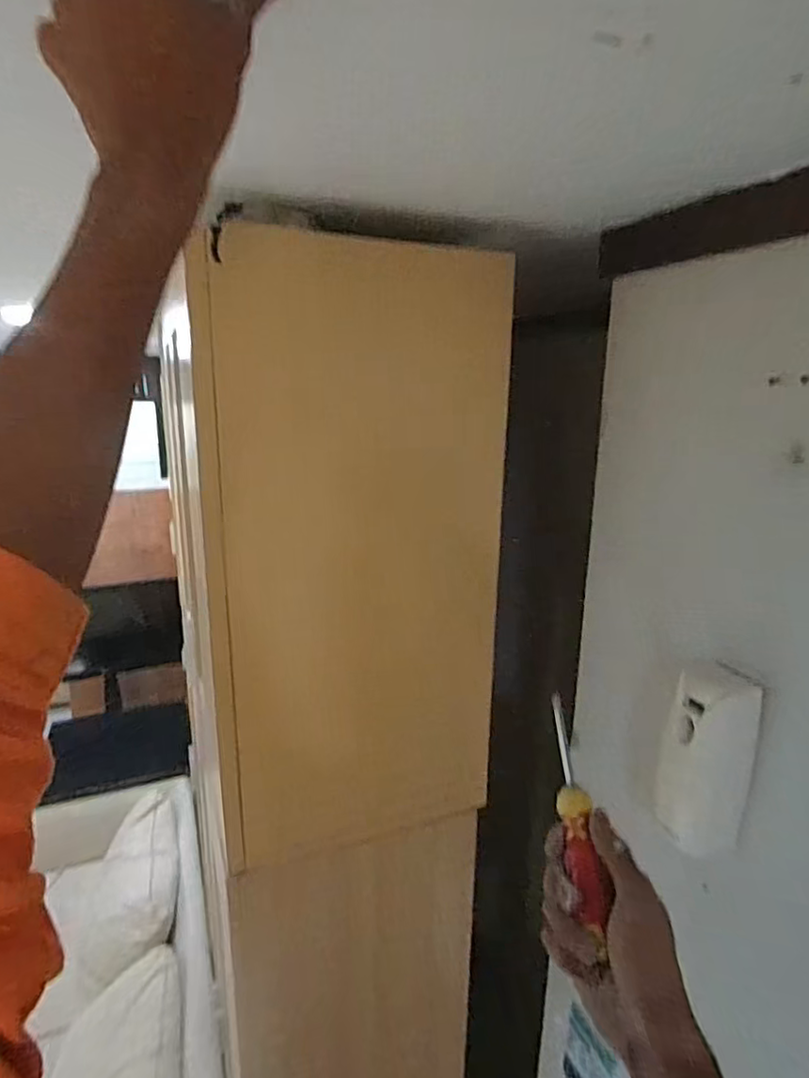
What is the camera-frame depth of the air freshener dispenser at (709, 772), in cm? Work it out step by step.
Edges: (725, 666), (688, 854)
Real size across the line of sight ≈ 23.8 cm
Size in pixels = √((725 - 688)² + (854 - 666)²) = 192 px
Focal length ≈ 600 px
Depth = focal length × real size / size in pixels = 600 × 23.8 / 192 = 74.4 cm
